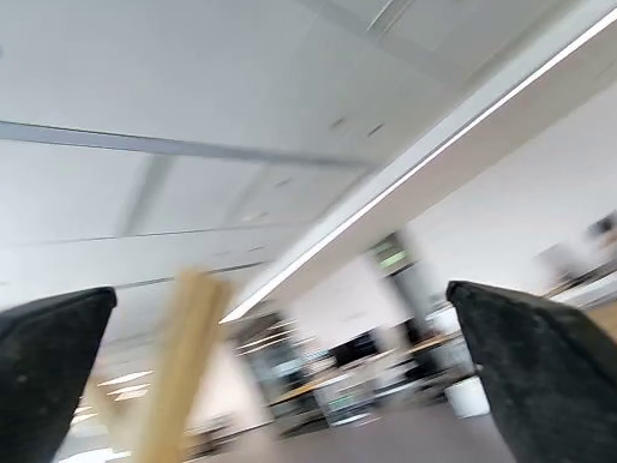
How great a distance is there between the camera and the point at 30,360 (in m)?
0.06

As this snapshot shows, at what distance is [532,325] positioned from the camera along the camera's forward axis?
2.71 inches

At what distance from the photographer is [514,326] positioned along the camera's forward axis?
0.238ft

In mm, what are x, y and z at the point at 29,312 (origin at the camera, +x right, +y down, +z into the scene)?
(-53, 15, 67)

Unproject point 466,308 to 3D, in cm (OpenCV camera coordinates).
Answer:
(3.8, 1.9, 8.9)

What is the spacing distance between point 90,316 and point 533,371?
3.60 inches

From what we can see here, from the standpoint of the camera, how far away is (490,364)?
0.08 m

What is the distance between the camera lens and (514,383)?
0.235ft

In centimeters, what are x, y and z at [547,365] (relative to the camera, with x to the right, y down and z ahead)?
(4.2, 2.4, 6.5)

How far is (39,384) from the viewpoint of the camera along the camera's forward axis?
0.06 m

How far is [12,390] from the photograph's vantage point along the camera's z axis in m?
0.06

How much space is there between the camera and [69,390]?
0.236 feet

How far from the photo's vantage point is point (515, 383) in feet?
0.23
